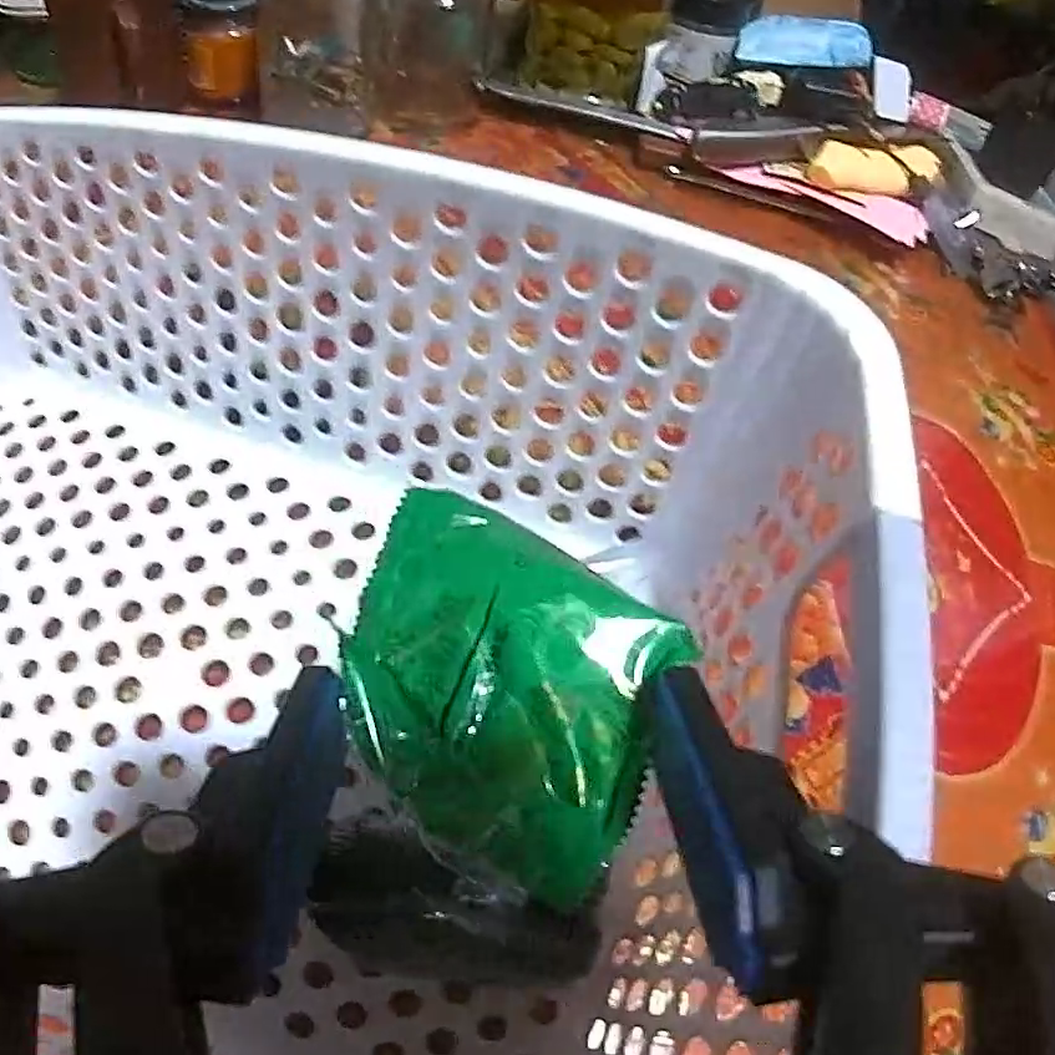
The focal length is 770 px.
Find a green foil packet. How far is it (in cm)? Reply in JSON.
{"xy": [495, 668], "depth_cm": 12.5}
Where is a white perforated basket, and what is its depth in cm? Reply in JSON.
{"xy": [170, 359], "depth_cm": 24.3}
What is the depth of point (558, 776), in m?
0.115
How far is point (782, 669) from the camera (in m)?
0.143
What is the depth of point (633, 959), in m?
0.152
